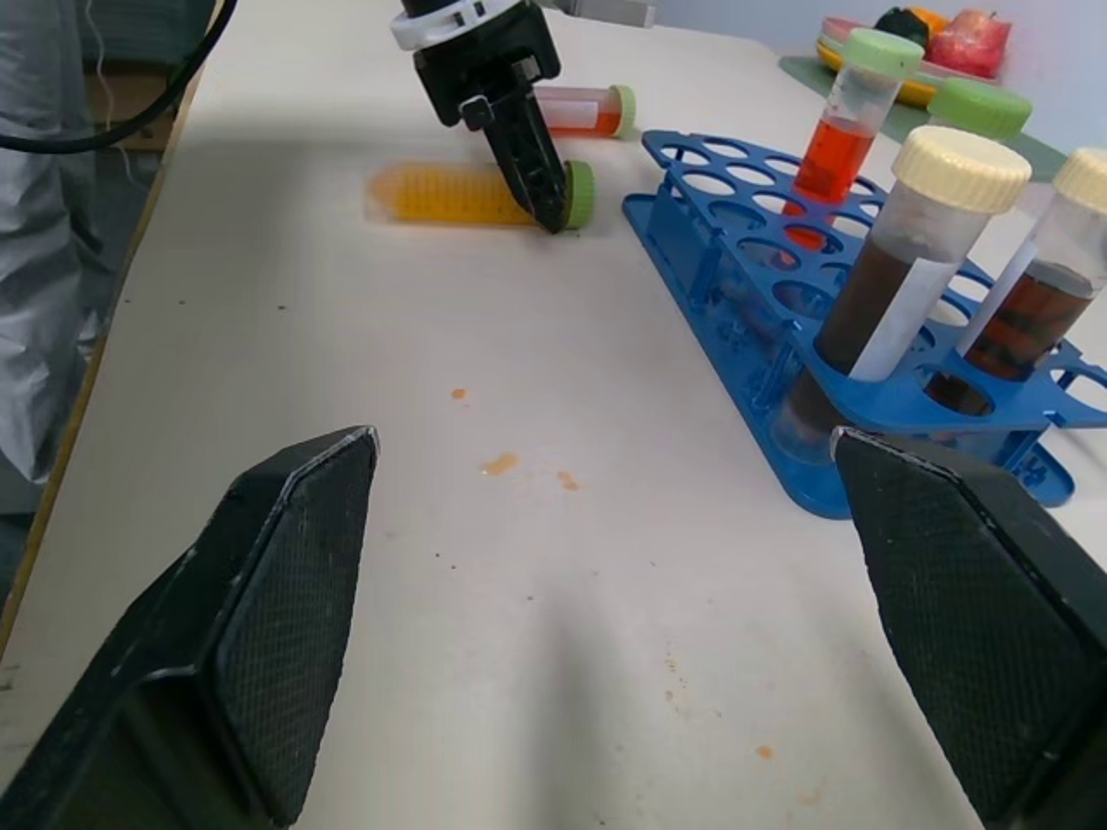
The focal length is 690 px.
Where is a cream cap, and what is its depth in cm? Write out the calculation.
Position in the image: (966, 172)
Opposite edges: (903, 146), (1019, 193)
Apparent span = √((1019 − 903)² + (193 − 146)²) = 125 px
Physical span ≈ 3.3 cm
Distance from the camera = focal length × physical span / apparent span = 690 × 3.3 / 125 = 18.2 cm
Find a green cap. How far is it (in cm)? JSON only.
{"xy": [978, 108], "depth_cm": 25.1}
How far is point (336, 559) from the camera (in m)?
0.083
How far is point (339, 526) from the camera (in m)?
0.084
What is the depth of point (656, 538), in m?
0.217
